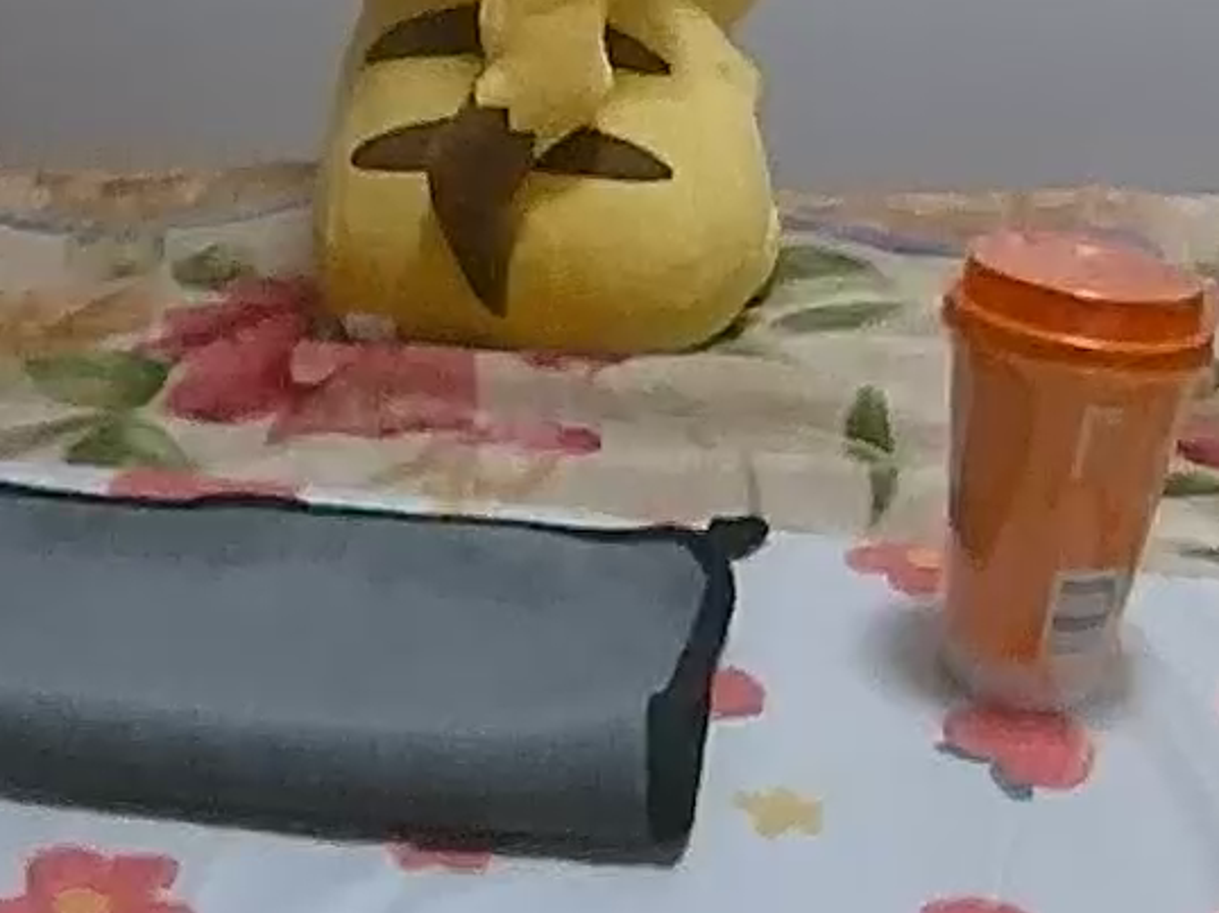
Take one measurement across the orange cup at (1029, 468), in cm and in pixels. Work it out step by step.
Real span ~ 6.4 cm
Opposite edges: (953, 468), (1166, 470)
Apparent span = sqrt((1166 - 953)**2 + (470 - 468)**2) = 213 px
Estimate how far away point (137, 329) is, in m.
0.889
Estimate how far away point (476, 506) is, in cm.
68.3
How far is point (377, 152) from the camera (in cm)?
80.8
